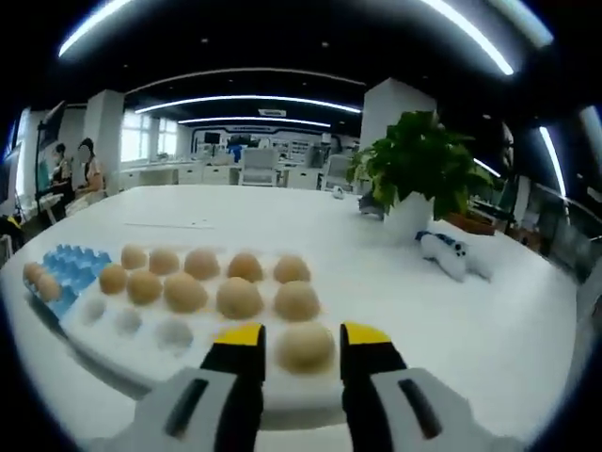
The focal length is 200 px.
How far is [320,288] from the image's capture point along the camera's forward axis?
0.829 ft

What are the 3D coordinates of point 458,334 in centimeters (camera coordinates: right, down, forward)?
(19.4, 12.6, 16.4)

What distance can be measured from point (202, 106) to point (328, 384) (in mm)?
6776

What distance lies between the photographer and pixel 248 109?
5.184 meters

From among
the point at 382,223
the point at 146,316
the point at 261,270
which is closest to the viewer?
the point at 146,316

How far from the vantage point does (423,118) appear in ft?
1.085

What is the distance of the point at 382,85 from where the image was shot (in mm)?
2476

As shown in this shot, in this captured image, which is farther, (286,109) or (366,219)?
(286,109)

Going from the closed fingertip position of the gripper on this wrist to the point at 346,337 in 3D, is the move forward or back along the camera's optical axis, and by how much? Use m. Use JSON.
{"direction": "back", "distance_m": 0.039}

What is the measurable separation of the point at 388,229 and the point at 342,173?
89.19 inches

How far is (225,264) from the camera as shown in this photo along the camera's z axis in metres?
0.220

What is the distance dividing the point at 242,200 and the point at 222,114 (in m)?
6.250

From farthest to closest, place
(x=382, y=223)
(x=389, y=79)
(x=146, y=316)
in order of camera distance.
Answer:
(x=389, y=79) > (x=382, y=223) > (x=146, y=316)

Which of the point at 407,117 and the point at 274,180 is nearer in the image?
the point at 407,117

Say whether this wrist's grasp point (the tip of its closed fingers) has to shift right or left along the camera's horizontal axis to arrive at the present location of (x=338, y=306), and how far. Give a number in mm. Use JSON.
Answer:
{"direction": "right", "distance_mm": 30}

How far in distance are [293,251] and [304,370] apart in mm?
246

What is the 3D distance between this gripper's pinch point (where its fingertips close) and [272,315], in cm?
4.8

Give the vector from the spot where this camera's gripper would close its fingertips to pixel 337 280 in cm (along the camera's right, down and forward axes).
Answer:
(3.7, 1.1, 14.7)

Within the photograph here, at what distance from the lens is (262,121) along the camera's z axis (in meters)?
5.533

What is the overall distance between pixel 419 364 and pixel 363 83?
4.207 m

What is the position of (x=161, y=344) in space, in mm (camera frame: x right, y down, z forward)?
(-109, 85, 104)

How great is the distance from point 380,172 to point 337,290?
30.6 cm

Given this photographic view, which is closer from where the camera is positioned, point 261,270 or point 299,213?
point 261,270

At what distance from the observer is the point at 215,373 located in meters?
0.054

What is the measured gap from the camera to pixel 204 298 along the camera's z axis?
0.156 metres

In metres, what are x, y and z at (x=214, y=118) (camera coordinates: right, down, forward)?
(-2.851, -3.730, 5.141)

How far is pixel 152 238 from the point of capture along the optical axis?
1.051ft
